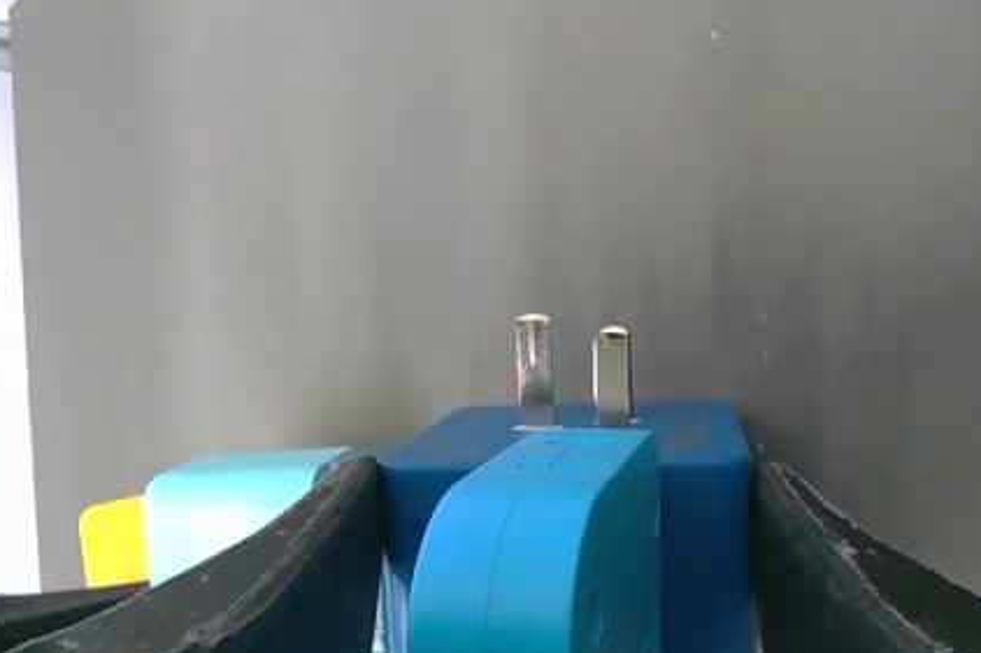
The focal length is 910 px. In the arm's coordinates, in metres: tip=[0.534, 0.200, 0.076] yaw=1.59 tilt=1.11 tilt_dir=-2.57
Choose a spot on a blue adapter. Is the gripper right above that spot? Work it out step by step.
Blue adapter: pixel (535, 612)
Where the gripper would land: (576, 481)
Error right in the picture ≈ 0.038 m, after correcting for the viewing angle (in raw pixels, the point is left of the landing spot)
Error up in the picture ≈ -0.006 m
Picture right, in the arm's axes = (cos(yaw), sin(yaw)) = (cos(1.59), sin(1.59)) = (-0.019, 1.000)
Picture up, in the arm's axes = (-sin(yaw), cos(yaw)) = (-1.000, -0.019)
Move = error right × picture right + error up × picture up = 0.038 × (-0.019, 1.000) + (-0.006) × (-1.000, -0.019) = (0.005, 0.038) m
Goal = tip + move = (0.534, 0.200) + (0.005, 0.038) = (0.539, 0.238) m
Distance to move = √(0.005² + 0.038²) = 0.038 m
Lined up (within 0.02 m)? 0.038 ≥ 0.02, so no
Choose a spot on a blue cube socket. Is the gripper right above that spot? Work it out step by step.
Blue cube socket: pixel (700, 433)
Where the gripper would land: (576, 481)
Error right in the picture ≈ 0.009 m
Error up in the picture ≈ 0.008 m
Picture right, in the arm's axes = (cos(yaw), sin(yaw)) = (cos(1.59), sin(1.59)) = (-0.019, 1.000)
Picture up, in the arm's axes = (-sin(yaw), cos(yaw)) = (-1.000, -0.019)
Move = error right × picture right + error up × picture up = 0.009 × (-0.019, 1.000) + 0.008 × (-1.000, -0.019) = (-0.008, 0.009) m
Goal = tip + move = (0.534, 0.200) + (-0.008, 0.009) = (0.526, 0.209) m
Distance to move = √((-0.008)² + 0.009²) = 0.012 m
Lined up (within 0.02 m)? 0.012 < 0.02, so yes
